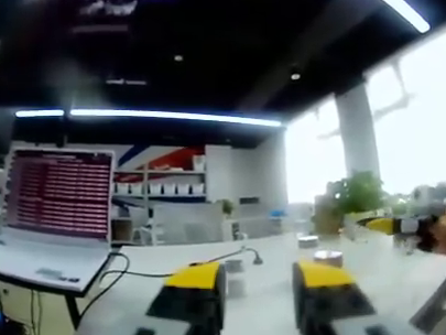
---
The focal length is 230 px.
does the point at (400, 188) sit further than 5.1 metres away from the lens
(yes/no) no
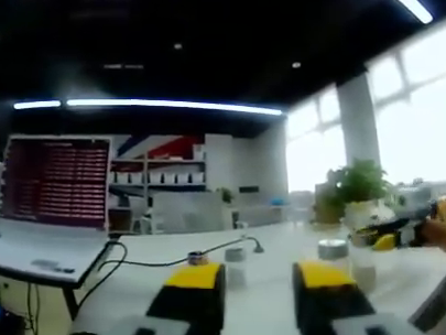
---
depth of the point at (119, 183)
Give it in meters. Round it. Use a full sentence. The point at (119, 183) appears at a camera distance of 5.0 metres.
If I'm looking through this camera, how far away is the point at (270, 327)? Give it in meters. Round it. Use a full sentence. The z-distance from the camera to the point at (270, 327) is 0.3 metres.
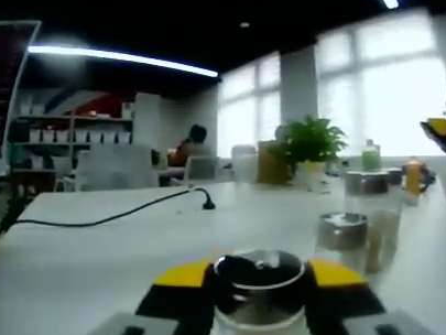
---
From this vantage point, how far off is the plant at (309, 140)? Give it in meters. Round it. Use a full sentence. The plant at (309, 140) appears at a camera distance of 1.0 metres.
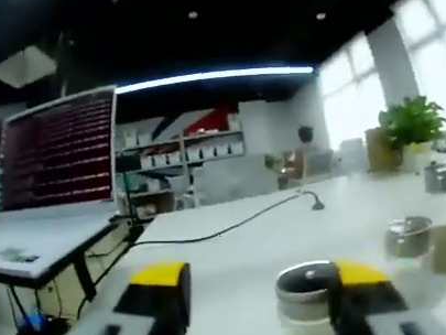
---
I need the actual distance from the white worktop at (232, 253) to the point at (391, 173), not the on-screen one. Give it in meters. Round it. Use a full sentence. distance from the white worktop at (232, 253) to the point at (391, 173) is roughly 0.9 metres
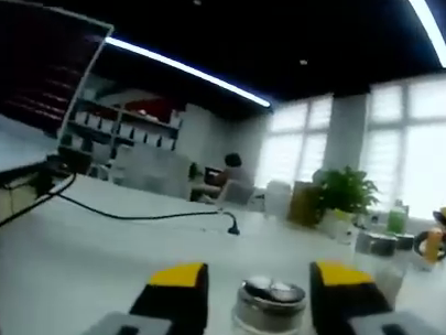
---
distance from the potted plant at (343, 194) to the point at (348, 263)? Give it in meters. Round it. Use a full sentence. The direct distance between the potted plant at (343, 194) and the point at (348, 263) works out to 0.6 metres.
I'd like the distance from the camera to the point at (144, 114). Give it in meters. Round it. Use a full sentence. Seen from the camera, the point at (144, 114) lies at a depth of 5.1 metres.
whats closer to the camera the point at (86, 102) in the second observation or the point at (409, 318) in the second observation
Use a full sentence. Between the point at (86, 102) in the second observation and the point at (409, 318) in the second observation, the one closer to the camera is the point at (409, 318) in the second observation.
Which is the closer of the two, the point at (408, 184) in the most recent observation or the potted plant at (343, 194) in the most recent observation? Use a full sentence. In the comparison between the point at (408, 184) in the most recent observation and the potted plant at (343, 194) in the most recent observation, the closer to the camera is the potted plant at (343, 194) in the most recent observation.
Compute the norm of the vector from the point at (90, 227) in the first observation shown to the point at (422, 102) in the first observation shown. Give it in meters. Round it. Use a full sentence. The Euclidean distance from the point at (90, 227) in the first observation shown to the point at (422, 102) in the first observation shown measures 3.0 metres.
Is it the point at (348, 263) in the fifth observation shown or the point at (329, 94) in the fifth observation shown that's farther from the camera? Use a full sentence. Comparing how far the point at (348, 263) in the fifth observation shown and the point at (329, 94) in the fifth observation shown are from the camera, the farther is the point at (329, 94) in the fifth observation shown.
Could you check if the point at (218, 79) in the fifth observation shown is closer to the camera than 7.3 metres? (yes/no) yes
